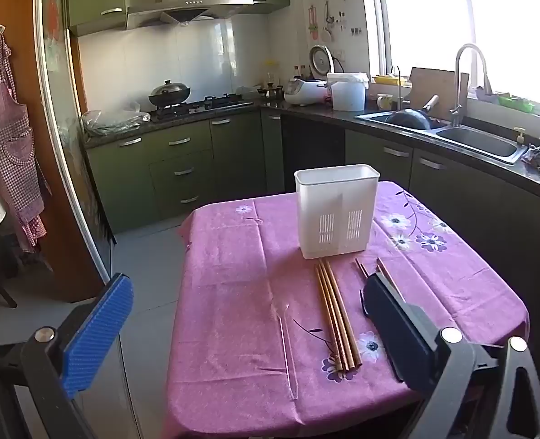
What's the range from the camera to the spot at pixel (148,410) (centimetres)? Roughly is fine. 84 centimetres
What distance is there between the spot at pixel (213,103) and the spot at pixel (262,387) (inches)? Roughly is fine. 81 inches
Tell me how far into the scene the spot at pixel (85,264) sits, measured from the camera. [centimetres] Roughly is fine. 123 centimetres
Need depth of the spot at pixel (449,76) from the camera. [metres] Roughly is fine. 1.13 metres
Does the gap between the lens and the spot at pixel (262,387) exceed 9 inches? Yep
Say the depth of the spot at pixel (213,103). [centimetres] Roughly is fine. 198 centimetres
